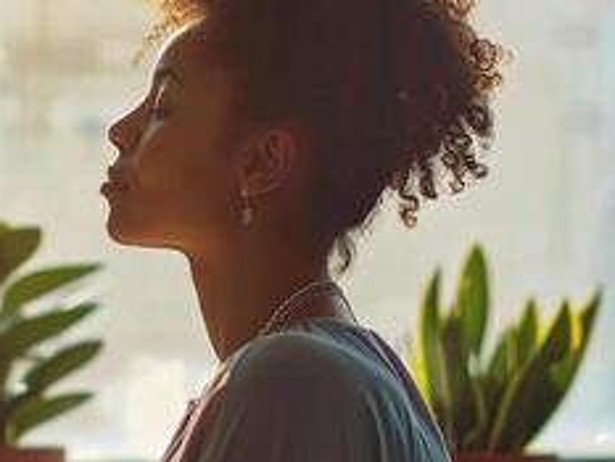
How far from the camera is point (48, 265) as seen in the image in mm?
2343

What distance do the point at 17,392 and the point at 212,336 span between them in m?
1.06

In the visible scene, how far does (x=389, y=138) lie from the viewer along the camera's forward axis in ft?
3.56

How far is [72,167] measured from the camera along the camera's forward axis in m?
2.40

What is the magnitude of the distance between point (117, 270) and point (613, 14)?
57 cm

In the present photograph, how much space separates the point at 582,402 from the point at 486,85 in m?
1.34

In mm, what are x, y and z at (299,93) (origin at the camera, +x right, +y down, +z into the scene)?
(-4, -60, 1064)

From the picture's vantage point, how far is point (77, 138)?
7.90 feet

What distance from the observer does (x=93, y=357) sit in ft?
7.04

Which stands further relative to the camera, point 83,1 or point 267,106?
point 83,1

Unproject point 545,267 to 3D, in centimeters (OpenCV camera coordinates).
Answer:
(24, 4, 247)

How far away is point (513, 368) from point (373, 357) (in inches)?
45.5

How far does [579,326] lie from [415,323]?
231 mm

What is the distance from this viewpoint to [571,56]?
2.48m

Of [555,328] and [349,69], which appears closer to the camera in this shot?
[349,69]

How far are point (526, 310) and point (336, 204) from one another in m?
1.13

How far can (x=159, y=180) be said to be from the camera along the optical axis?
3.54 feet

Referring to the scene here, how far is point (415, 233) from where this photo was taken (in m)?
2.46

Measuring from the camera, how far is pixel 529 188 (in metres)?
2.46

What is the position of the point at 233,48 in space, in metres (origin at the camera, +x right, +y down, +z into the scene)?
(-0.03, -0.08, 1.08)

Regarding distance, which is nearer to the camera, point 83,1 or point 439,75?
point 439,75
